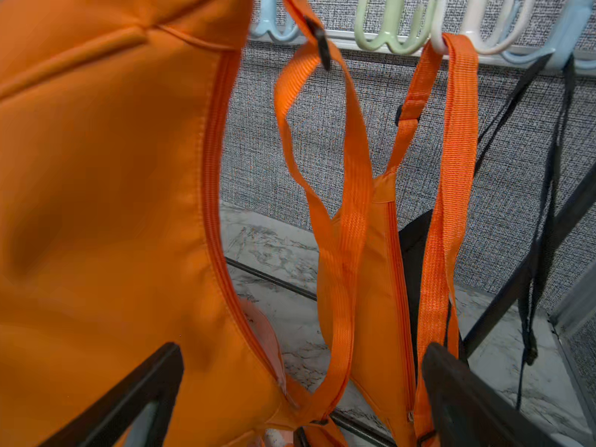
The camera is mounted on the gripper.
Sweeping your eyes across from the left edge, would the strap at x=447, y=228 be seen before or after the midpoint? after
If the right half of the photo were blacked out, could you still see the part of the orange bag at x=92, y=87? yes
If a curtain were drawn across the photo starting from the right edge, would the orange bag at x=92, y=87 be hidden before the centre is? no
